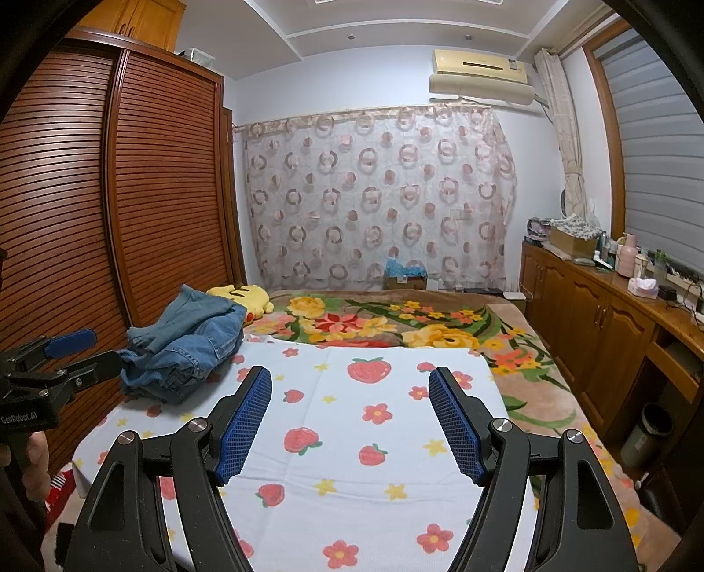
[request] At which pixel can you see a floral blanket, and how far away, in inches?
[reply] 395,325, 45.7 inches
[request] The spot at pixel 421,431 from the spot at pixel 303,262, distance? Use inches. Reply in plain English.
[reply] Around 81.8 inches.
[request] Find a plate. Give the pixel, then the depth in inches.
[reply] I can't find the plate in this picture.
